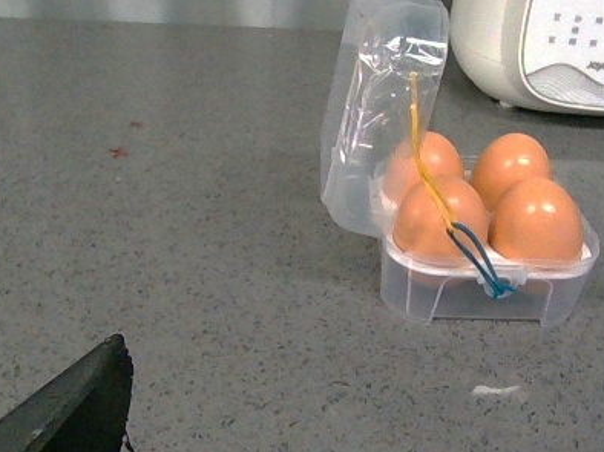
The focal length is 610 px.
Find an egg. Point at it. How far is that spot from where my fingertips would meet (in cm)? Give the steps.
Where the fingertips would meet: pixel (379, 358), depth: about 10.2 cm
Egg: pixel (535, 224), depth: about 26.6 cm
Forward = object depth - fingertip depth = 26.6 - 10.2 = 16.4 cm
Right of the fingertips: about 8.3 cm
Down from the fingertips: about -2.4 cm
Straight-line distance = sqrt(forward^2 + right^2 + down^2) = sqrt(16.4^2 + 8.3^2 + (-2.4)^2) = 18.5 cm
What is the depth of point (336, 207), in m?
0.27
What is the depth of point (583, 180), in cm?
42.0
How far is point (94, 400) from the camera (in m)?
0.09
